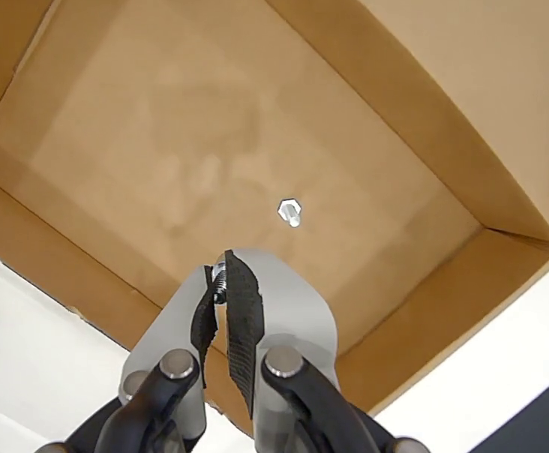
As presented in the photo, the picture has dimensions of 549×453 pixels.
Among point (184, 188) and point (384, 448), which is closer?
point (384, 448)

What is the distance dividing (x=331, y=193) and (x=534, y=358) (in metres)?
0.226

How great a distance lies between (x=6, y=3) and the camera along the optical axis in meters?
0.191

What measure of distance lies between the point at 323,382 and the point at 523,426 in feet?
3.404

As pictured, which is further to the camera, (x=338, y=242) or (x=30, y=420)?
(x=338, y=242)

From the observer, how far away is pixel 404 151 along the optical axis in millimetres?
248

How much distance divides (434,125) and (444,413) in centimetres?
24.8

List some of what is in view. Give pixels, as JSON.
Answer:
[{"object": "small threaded bolt", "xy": [217, 275]}]

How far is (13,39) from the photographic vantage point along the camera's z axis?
0.695 ft

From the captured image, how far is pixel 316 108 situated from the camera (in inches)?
9.46

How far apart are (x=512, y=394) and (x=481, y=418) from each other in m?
0.034

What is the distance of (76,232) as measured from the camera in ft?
0.823

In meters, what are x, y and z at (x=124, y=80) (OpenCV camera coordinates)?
(-0.097, -0.091, 0.233)

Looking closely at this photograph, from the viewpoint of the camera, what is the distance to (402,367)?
224 mm

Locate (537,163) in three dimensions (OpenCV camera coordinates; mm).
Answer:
(136, -33, 196)

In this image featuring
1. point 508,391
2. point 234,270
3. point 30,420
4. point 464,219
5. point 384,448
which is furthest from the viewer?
point 508,391

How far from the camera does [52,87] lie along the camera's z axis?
0.759ft

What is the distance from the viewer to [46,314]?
267mm
